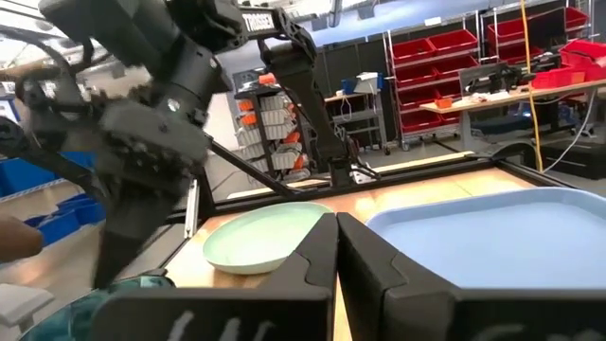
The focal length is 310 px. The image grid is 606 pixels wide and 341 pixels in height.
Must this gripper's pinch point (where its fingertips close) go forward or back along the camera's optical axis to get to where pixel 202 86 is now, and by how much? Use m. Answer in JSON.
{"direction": "forward", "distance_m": 0.151}

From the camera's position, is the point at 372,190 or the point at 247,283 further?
the point at 372,190

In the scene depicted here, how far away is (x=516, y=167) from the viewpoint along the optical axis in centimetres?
64.7

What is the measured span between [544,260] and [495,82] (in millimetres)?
2499

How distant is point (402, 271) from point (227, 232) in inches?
23.76

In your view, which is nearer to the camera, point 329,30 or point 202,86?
point 202,86

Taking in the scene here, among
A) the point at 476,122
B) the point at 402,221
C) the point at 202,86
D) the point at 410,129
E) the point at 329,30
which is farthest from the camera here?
the point at 329,30

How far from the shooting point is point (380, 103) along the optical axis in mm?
3621

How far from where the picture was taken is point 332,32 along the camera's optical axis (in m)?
4.03

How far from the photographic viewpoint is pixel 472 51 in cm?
349.1

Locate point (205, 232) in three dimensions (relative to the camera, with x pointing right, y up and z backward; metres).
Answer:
(-0.222, -0.138, -0.689)

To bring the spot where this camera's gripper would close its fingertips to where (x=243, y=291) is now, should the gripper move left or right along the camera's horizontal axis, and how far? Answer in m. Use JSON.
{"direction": "left", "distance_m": 0.018}

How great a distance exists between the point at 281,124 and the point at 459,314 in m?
2.63

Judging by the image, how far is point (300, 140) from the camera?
301.6 cm

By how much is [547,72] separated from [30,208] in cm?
428.8

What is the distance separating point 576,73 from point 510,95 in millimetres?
388

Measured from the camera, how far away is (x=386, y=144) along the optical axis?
371.0cm

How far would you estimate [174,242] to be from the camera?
66.7 centimetres

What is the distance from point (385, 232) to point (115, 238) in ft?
1.36

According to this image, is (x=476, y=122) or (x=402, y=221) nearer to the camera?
(x=402, y=221)

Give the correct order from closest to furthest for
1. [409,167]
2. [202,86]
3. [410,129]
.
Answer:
[202,86], [409,167], [410,129]

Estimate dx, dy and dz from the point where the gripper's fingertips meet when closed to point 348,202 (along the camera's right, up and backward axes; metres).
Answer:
(0.090, -0.051, -0.581)

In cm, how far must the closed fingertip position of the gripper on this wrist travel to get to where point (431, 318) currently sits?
6.9

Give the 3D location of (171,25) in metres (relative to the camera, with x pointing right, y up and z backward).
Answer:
(-0.103, 0.114, -0.236)

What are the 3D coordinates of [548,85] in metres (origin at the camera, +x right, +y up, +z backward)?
(1.722, 0.604, -2.131)

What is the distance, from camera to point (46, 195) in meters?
2.81

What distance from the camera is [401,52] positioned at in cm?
363.2
